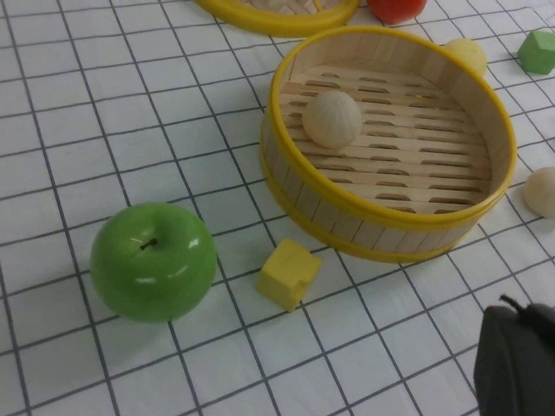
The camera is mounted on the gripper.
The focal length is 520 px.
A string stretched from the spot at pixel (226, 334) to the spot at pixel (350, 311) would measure 9.7 centimetres.
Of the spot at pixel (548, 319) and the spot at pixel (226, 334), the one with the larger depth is the spot at pixel (226, 334).
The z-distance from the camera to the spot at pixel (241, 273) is 40.8 centimetres.
